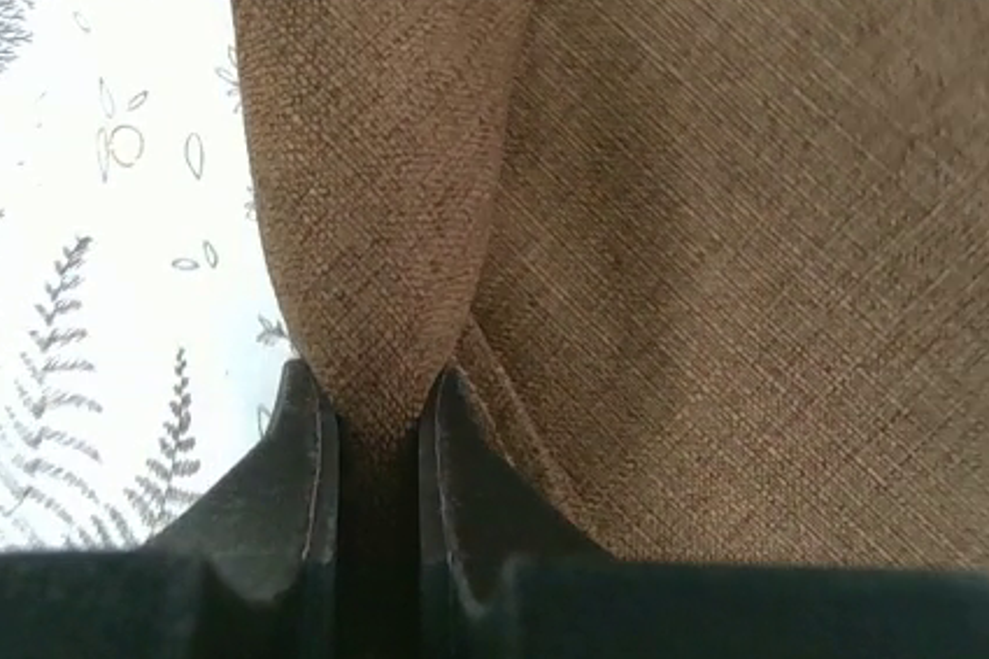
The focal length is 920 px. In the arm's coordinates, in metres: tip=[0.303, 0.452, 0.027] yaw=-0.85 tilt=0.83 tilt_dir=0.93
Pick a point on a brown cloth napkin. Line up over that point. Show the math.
Brown cloth napkin: at (692, 52)
Where the gripper would land: (399, 382)
Offset right in the image ≈ 0.046 m
Offset up in the image ≈ 0.054 m
Image right, in the arm's axes = (cos(yaw), sin(yaw)) = (cos(-0.85), sin(-0.85)) = (0.660, -0.751)
Image up, in the arm's axes = (-sin(yaw), cos(yaw)) = (0.751, 0.660)
Move = offset right × image right + offset up × image up = 0.046 × (0.660, -0.751) + 0.054 × (0.751, 0.660) = (0.071, 0.001) m
Target = tip + move = (0.303, 0.452) + (0.071, 0.001) = (0.374, 0.453) m
Distance to move = √(0.071² + 0.001²) = 0.071 m
Lined up already (within 0.02 m)? 0.071 ≥ 0.02, so no
